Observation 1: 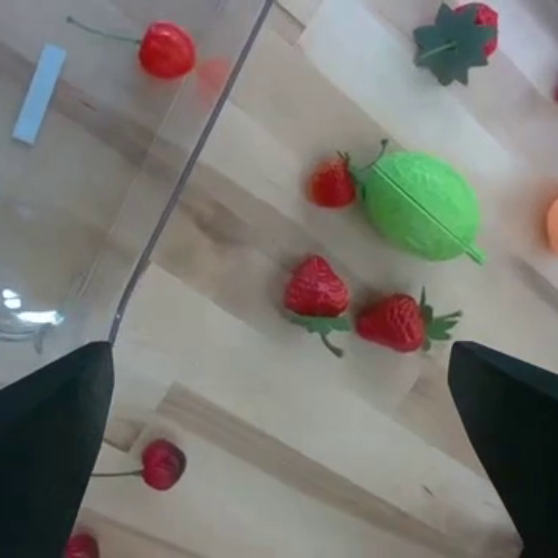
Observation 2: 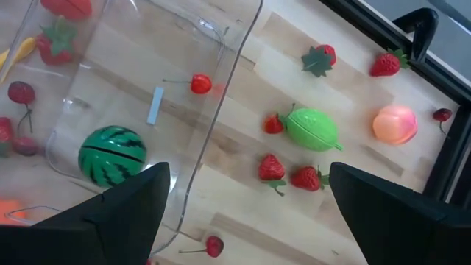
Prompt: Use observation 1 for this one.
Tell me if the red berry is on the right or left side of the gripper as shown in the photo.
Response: Left

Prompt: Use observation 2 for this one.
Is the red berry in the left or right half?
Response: Left

